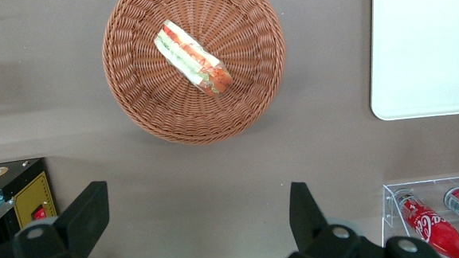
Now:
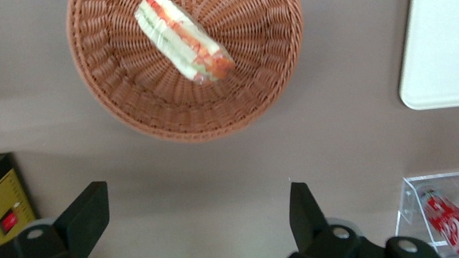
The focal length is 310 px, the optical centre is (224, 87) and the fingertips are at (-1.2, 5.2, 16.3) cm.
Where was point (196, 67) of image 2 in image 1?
[201, 75]
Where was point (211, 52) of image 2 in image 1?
[213, 65]
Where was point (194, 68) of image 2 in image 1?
[199, 77]
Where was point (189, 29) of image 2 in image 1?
[196, 49]
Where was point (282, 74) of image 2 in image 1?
[270, 87]
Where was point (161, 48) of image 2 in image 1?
[175, 63]
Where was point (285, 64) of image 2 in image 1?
[272, 80]
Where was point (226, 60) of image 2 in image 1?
[225, 73]
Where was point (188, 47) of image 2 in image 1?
[196, 61]
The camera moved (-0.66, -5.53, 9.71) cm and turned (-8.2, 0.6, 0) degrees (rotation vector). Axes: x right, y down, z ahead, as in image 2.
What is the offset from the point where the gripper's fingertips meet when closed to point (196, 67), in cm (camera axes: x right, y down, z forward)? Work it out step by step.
Match in image 1: (201, 75)
Lens distortion: small
Without the rotation = (201, 75) rotated by (8.2, -0.6, 0) degrees = (197, 30)
Shift in y = 30 - 67 = -37 px
Pixels from centre = 30 - 87 = -57 px
Depth = (focal length · move down - pixels from centre · move ahead) / shift = (310 · (-5.53) - (-57) · 9.71) / (-37) = (-1714.3 - (-553.47)) / (-37) = -1160.83 / (-37) = 31.4 cm
Right of the camera = (x - centre x) · depth / focal length = (196 - 224) · 31.4 / 310 = -2.8 cm
Down from the camera = (y - centre y) · depth / focal length = (67 - 87) · 31.4 / 310 = -2.0 cm
Offset = (right, down, depth) - fingertips = (-2.8, -2.0, 31.4) - (-1.2, 5.2, 16.3) = (-1.6, -7.2, 15.1) cm
If I closed now, would that point be between the fingertips? no
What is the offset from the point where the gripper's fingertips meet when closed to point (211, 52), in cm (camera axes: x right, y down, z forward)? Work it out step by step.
Match in image 1: (213, 65)
Lens distortion: small
Without the rotation = (213, 65) rotated by (8.2, -0.6, 0) degrees = (209, 20)
Shift in y = 20 - 52 = -32 px
Pixels from centre = 20 - 87 = -67 px
Depth = (focal length · move down - pixels from centre · move ahead) / shift = (310 · (-5.53) - (-67) · 9.71) / (-32) = (-1714.3 - (-650.57)) / (-32) = -1063.73 / (-32) = 33.2 cm
Right of the camera = (x - centre x) · depth / focal length = (211 - 224) · 33.2 / 310 = -1.4 cm
Down from the camera = (y - centre y) · depth / focal length = (52 - 87) · 33.2 / 310 = -3.7 cm
Offset = (right, down, depth) - fingertips = (-1.4, -3.7, 33.2) - (-1.2, 5.2, 16.3) = (-0.2, -8.9, 16.9) cm
If I closed now, would that point be between the fingertips? no
